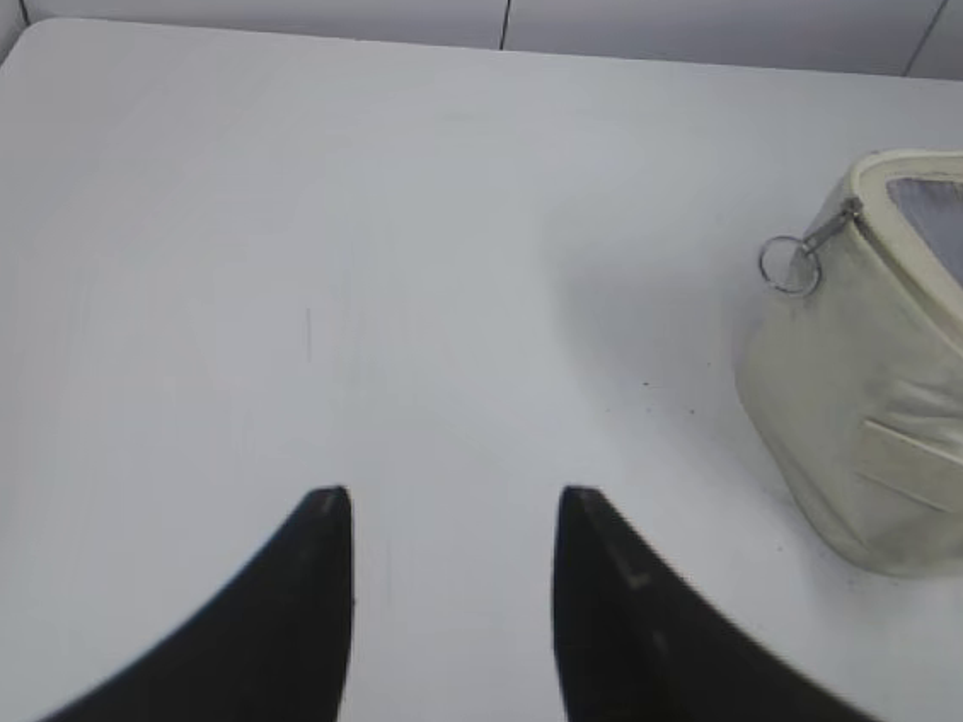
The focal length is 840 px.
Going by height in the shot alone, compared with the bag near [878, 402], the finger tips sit lower.
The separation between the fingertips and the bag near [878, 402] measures 29.2 centimetres.
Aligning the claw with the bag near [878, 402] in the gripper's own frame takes 17.9 centimetres right and 8.1 centimetres down.
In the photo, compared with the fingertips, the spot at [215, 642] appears lower.
